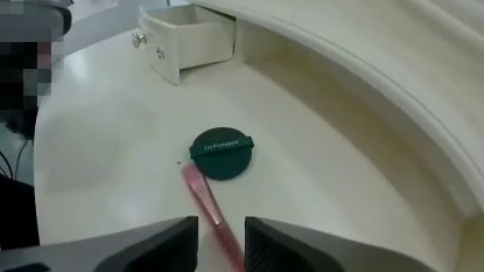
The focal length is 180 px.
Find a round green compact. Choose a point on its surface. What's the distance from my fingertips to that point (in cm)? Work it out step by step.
Where the fingertips would meet: at (208, 212), depth: about 10.7 cm
Round green compact: at (223, 155), depth: about 15.4 cm
Ahead = object depth - fingertip depth = 15.4 - 10.7 = 4.7 cm
Right of the fingertips: about 1.1 cm
Down from the fingertips: about -3.0 cm
Total distance = sqrt(ahead^2 + right^2 + down^2) = sqrt(4.7^2 + 1.1^2 + (-3.0)^2) = 5.7 cm
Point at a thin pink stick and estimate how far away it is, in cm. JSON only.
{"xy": [207, 200], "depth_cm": 13.4}
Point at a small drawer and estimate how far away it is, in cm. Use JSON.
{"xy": [188, 41], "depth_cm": 20.7}
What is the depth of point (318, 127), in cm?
18.0
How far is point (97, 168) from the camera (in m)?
0.150
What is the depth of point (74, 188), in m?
0.135
